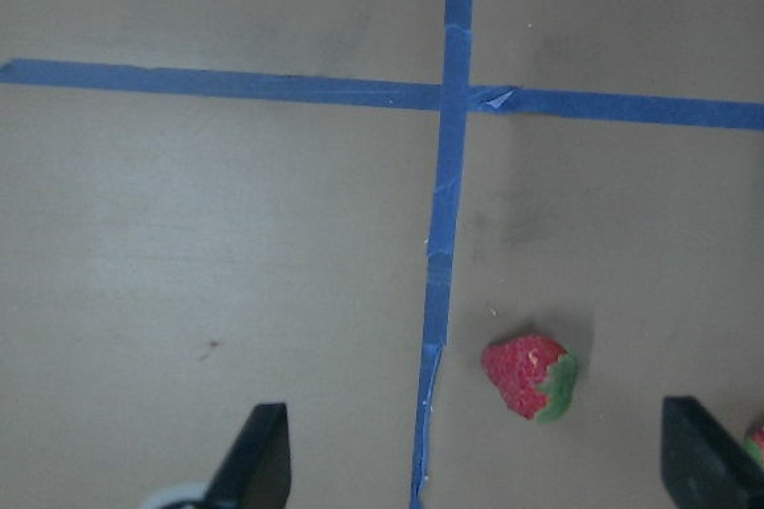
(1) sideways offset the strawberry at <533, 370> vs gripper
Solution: Roughly 28 mm right.
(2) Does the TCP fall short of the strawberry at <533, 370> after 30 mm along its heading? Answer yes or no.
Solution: yes
